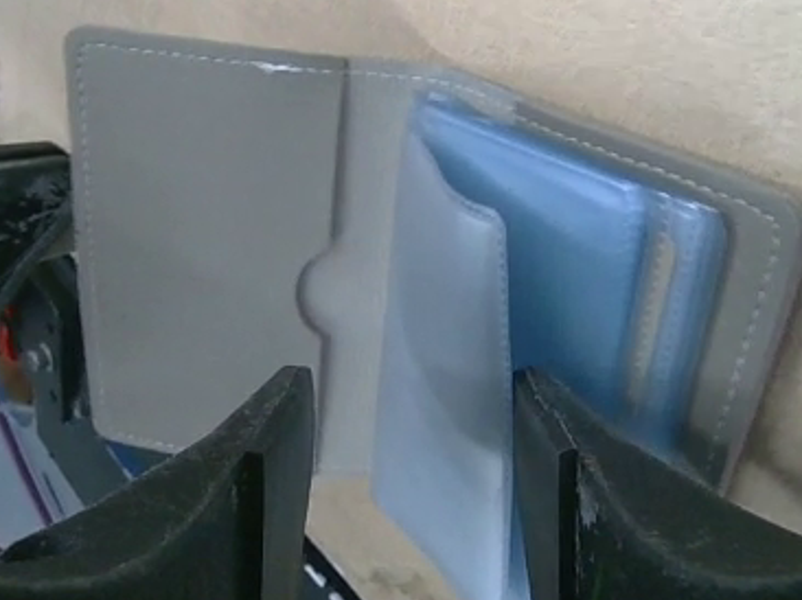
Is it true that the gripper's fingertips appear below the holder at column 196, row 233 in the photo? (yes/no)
Yes.

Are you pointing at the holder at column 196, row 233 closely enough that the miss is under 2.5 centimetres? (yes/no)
No

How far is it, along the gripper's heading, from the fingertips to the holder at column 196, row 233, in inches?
The holder at column 196, row 233 is 1.8 inches ahead.

